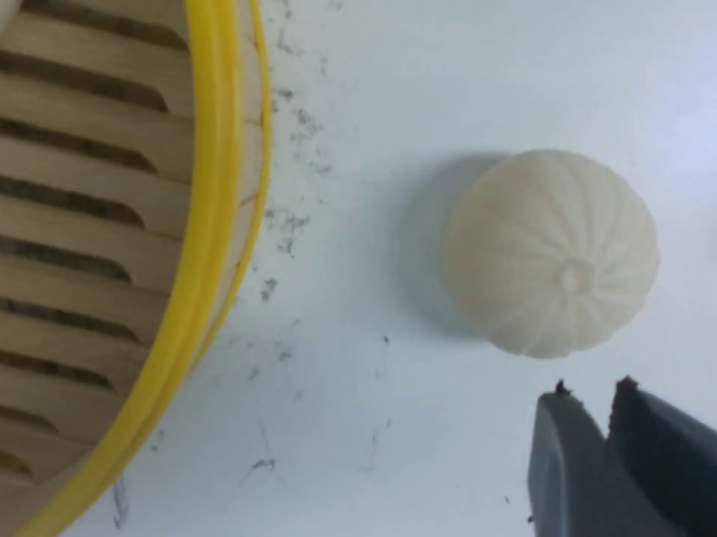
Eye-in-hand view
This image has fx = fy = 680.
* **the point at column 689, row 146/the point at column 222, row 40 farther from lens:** The point at column 689, row 146.
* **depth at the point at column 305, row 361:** 19.8 centimetres.
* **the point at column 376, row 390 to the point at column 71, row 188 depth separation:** 3.5 centimetres.
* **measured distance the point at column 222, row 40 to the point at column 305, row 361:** 10.2 centimetres.
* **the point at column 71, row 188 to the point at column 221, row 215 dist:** 5.7 centimetres.
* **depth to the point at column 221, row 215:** 12.9 centimetres.
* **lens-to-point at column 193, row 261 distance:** 12.8 centimetres.
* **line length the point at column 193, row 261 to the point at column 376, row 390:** 8.8 centimetres.
